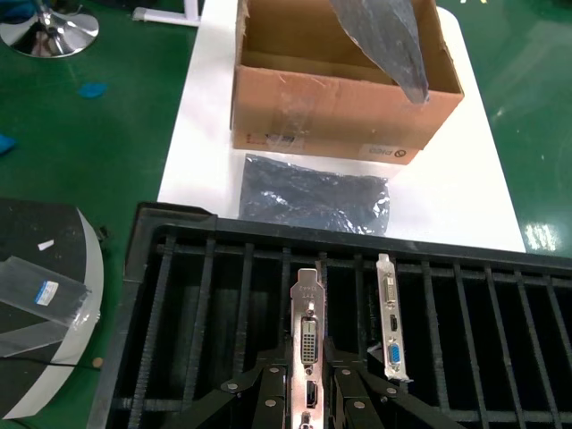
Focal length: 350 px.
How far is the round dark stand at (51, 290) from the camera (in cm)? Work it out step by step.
Actual span ≈ 46.4 cm
Opposite edges: (51, 203), (51, 398)
Span in the image = 398 - 203 = 195 px
Distance from the camera = focal length * actual span / span in the image = 350 * 46.4 / 195 = 83.3 cm
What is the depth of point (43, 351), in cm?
74.7
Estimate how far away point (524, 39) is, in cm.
222.5
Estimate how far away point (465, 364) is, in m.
0.36
